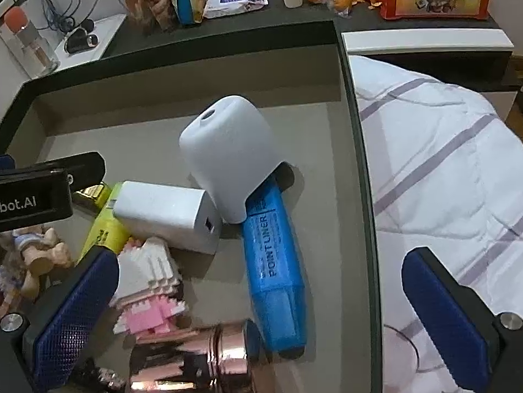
Prompt: width of the blue tube at (271, 257), in mm? Just the number.
Response: 26

Prompt: What is the maximum extent of the white block at (180, 215), in mm? Just the number.
Response: 59

Prompt: Find the depth of the blue tube at (271, 257). Measure in mm. Just the number.
Response: 164

Prompt: Which is further into the scene, the white block at (180, 215) or the tray at (127, 106)?
Response: tray

